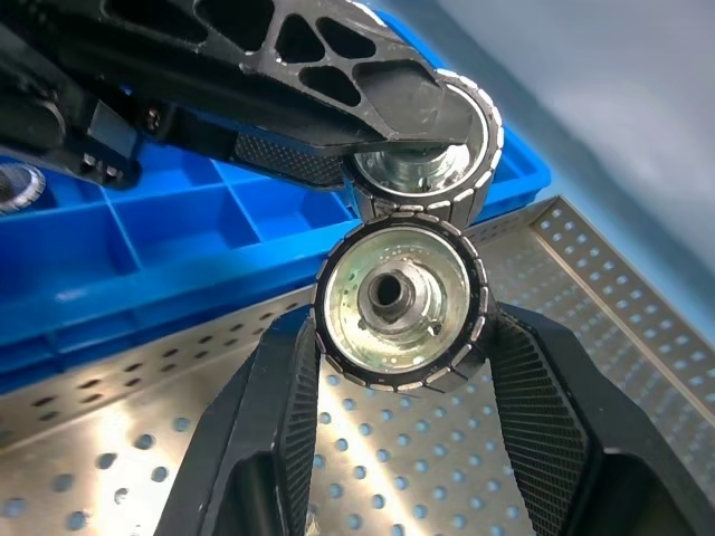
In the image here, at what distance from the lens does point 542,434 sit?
0.229ft

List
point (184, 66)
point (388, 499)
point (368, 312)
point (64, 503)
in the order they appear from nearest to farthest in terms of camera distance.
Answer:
point (184, 66) < point (368, 312) < point (64, 503) < point (388, 499)

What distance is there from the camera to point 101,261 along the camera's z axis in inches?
8.94

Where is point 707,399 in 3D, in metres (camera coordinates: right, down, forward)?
(0.292, 0.110, 0.356)

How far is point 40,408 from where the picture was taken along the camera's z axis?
16.6 centimetres

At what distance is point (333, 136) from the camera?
7.5 centimetres

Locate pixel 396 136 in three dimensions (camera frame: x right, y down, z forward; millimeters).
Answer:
(8, -23, 77)

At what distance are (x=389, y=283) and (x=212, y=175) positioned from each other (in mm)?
205

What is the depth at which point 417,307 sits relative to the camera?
0.290ft

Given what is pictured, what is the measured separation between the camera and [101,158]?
8.0cm

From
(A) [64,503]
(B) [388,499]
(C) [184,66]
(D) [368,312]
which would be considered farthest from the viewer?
(B) [388,499]

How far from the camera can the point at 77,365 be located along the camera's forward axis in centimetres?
16.6

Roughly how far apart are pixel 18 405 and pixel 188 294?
71mm

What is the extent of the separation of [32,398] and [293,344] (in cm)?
13.6

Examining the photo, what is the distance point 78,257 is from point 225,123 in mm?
185

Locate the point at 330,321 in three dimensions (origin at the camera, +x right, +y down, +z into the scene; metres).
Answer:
(-0.004, 0.012, 0.093)

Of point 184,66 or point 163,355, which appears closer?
point 184,66

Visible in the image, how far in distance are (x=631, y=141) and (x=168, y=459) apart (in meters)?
0.58

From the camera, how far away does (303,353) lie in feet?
0.27

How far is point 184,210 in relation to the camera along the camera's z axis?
0.776 ft

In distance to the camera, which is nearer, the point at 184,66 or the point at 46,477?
the point at 184,66

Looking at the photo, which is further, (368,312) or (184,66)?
(368,312)

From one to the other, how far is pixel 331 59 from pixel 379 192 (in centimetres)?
3.5
